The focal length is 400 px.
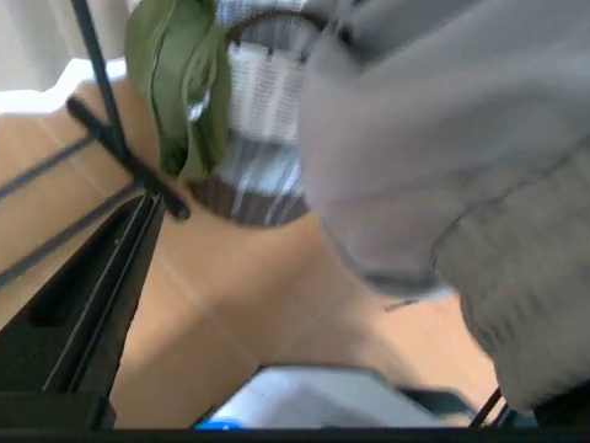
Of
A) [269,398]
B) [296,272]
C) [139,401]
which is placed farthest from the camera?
[296,272]

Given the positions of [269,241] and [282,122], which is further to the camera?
[269,241]

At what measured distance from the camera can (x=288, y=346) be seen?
79.8 cm

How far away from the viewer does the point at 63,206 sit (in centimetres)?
80.1

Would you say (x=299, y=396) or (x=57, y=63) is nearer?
(x=299, y=396)

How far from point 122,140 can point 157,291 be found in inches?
12.50

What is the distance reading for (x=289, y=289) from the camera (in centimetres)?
84.2

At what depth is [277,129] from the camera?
57.8 cm

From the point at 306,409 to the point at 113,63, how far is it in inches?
34.58

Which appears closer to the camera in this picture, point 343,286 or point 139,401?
point 139,401

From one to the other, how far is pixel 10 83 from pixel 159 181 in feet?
1.232

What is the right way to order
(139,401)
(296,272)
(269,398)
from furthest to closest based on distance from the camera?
(296,272) → (139,401) → (269,398)

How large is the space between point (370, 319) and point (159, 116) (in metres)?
0.605

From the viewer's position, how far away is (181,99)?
1.486 feet

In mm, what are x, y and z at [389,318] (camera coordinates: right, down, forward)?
(200, 207, 877)

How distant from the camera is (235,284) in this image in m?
0.817

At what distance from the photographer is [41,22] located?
0.770 metres

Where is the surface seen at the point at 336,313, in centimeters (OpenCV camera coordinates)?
(8.5, 19.2, 85.3)

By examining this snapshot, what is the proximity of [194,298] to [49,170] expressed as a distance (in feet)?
1.365

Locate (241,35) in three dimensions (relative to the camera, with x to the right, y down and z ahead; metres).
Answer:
(-0.063, -0.216, 0.464)

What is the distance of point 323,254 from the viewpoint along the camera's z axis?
0.900m

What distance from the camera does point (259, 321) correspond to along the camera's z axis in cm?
80.1

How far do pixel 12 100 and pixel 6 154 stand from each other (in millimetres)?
127
